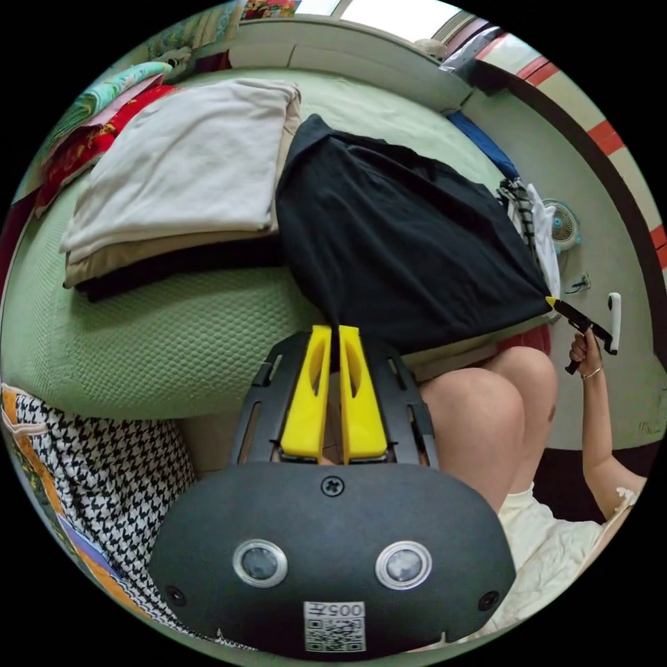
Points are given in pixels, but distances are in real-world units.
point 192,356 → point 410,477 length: 21.8 centimeters
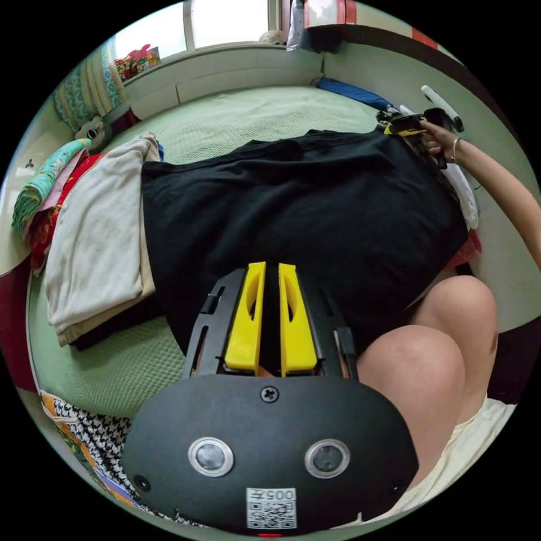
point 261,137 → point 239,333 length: 44.4 centimeters
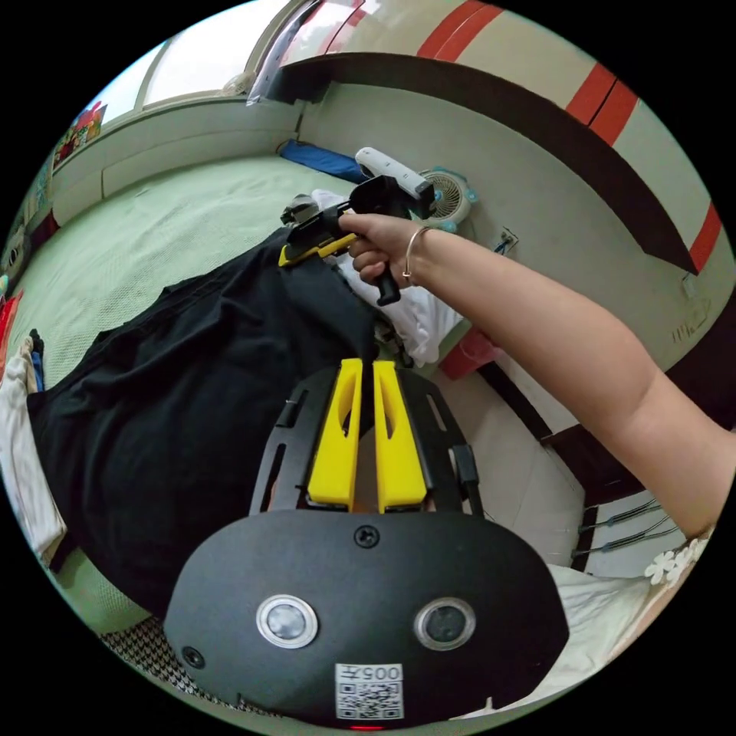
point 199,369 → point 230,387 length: 5.2 centimeters
